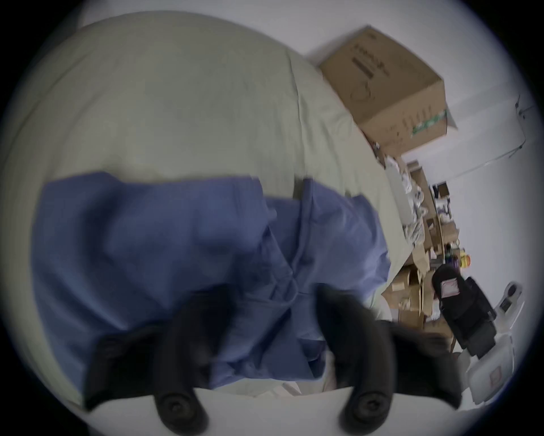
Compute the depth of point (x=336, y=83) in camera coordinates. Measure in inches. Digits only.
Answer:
24.2
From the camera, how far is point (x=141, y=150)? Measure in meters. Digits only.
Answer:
0.104
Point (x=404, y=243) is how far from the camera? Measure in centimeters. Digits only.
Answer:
51.8
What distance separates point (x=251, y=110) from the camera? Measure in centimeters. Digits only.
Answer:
19.4
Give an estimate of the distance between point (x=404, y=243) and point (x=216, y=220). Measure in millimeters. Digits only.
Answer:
721
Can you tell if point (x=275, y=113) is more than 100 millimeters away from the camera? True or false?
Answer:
True
